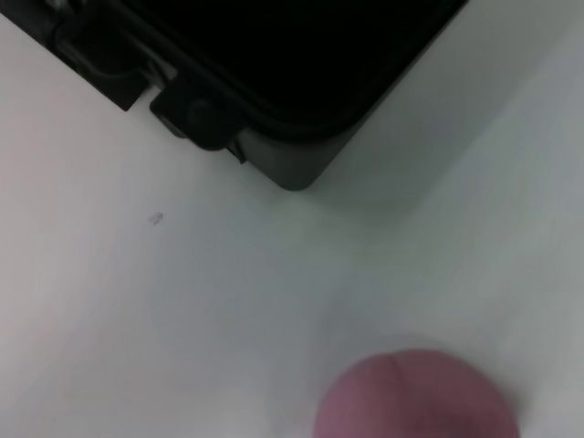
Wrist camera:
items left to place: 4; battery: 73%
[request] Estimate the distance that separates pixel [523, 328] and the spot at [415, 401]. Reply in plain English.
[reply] Roughly 6 centimeters.
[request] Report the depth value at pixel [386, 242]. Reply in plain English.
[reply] Roughly 22 centimeters.
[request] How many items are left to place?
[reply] There are 4 items left to place.
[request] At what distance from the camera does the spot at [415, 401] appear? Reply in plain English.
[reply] Maybe 20 centimeters.
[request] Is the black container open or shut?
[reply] Open
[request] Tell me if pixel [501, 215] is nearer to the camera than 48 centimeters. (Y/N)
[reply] Y
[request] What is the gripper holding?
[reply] No gripper is clearly visible, and nothing can be seen being held.
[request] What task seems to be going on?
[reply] Possibly putting a pink object into a black container
